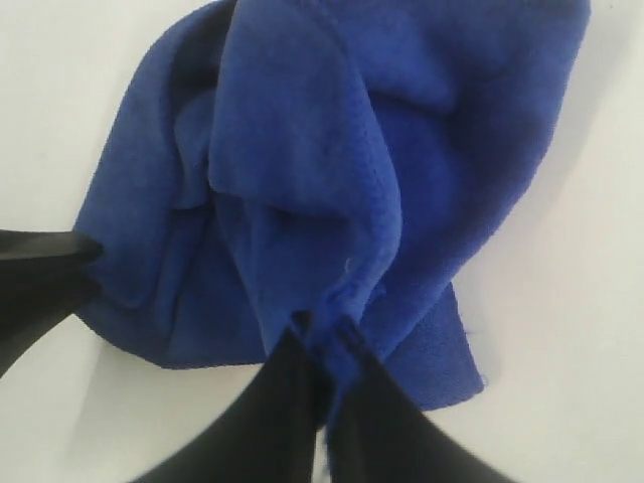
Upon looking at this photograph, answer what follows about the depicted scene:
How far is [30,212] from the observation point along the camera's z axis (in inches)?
11.71

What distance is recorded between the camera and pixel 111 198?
0.247 m

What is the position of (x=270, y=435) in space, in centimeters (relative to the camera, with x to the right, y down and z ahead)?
(-0.7, 3.0, 6.9)

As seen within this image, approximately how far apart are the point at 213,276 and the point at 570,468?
17.7 centimetres

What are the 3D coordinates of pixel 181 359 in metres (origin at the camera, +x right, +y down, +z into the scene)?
(-0.069, 0.068, 0.246)

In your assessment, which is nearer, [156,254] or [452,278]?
[452,278]

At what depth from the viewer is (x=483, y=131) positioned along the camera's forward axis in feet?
0.707

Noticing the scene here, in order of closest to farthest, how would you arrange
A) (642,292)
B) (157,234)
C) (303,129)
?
1. (303,129)
2. (642,292)
3. (157,234)

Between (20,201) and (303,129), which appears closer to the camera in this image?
(303,129)

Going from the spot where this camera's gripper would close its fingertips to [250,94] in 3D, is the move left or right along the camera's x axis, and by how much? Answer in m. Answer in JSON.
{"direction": "left", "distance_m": 0.027}

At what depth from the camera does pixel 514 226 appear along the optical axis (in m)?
0.227

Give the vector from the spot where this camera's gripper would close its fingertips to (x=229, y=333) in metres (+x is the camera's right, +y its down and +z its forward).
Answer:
(-0.043, 0.022, 0.117)

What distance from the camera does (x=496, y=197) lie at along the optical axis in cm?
20.9

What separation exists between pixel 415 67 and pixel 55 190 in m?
0.218

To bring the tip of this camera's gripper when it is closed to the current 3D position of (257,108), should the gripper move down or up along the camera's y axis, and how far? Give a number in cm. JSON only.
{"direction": "up", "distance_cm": 7.5}

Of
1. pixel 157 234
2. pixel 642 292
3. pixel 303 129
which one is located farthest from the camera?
pixel 157 234

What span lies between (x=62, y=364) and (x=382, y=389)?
0.818 feet

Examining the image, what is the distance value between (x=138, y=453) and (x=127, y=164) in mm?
146

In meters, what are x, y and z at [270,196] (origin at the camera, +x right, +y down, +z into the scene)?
(-0.021, -0.010, 0.200)

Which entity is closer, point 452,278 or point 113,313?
point 452,278

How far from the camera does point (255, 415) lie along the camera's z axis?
75mm

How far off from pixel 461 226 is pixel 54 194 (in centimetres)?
23.3

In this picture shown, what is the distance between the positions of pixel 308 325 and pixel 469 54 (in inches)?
6.12

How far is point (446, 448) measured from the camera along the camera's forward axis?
67 mm

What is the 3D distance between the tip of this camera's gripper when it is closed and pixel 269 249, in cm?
9.1

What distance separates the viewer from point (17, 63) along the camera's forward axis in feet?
1.053

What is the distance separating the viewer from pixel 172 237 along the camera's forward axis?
0.830 ft
